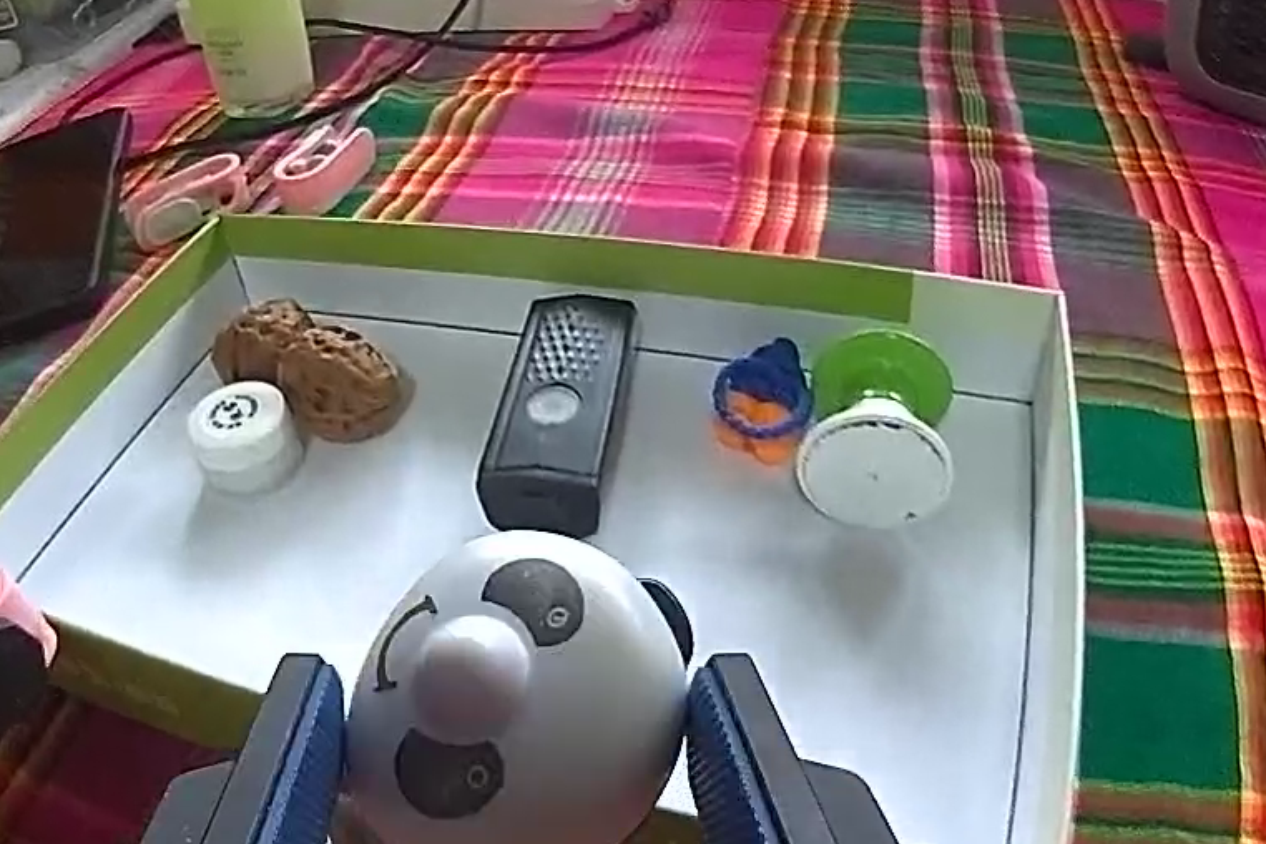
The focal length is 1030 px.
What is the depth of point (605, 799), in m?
0.112
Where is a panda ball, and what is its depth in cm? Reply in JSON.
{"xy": [515, 718], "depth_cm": 11.1}
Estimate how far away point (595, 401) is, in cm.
23.0
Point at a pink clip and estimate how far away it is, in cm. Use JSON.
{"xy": [331, 155], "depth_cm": 35.7}
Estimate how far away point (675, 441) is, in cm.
24.5
